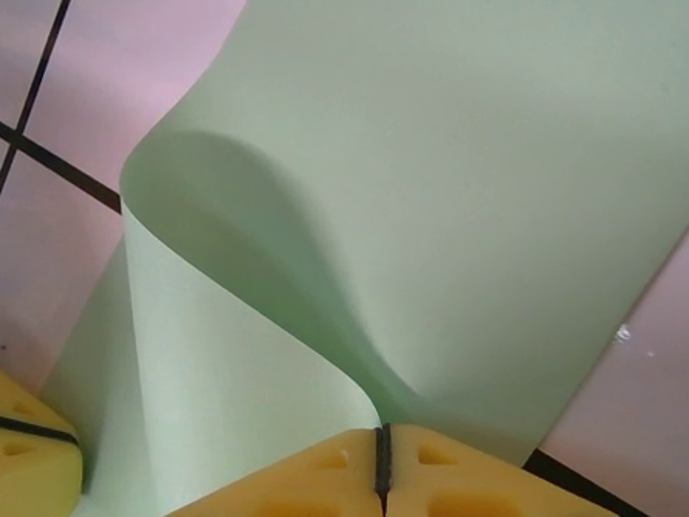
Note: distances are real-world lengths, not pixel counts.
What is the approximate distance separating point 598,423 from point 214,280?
0.076 meters

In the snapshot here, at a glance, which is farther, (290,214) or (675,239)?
(290,214)

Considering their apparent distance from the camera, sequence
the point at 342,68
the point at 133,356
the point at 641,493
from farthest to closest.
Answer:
the point at 133,356 → the point at 342,68 → the point at 641,493

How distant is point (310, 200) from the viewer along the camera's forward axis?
0.114 m

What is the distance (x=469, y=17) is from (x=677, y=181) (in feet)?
0.141

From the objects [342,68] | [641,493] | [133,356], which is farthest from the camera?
[133,356]

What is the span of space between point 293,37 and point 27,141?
85 mm

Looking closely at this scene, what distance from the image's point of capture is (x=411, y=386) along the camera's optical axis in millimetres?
101

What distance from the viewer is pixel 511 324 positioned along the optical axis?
0.306 feet

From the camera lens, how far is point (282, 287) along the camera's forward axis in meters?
0.116

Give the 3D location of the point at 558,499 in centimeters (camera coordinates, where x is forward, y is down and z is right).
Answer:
(6.8, 2.7, 2.4)

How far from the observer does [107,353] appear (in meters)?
0.139

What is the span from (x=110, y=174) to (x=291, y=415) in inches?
2.88

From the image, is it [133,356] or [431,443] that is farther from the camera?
[133,356]

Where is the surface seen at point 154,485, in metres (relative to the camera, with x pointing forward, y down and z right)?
(0.129, 0.047, -0.039)

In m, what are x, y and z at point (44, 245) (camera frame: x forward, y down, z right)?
(0.154, -0.003, -0.074)

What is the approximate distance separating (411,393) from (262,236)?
0.138 ft

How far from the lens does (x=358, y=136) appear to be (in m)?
0.110

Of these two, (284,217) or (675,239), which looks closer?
(675,239)

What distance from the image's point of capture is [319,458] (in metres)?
0.081

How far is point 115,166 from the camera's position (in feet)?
0.469

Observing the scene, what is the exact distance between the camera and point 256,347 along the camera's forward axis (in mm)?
116
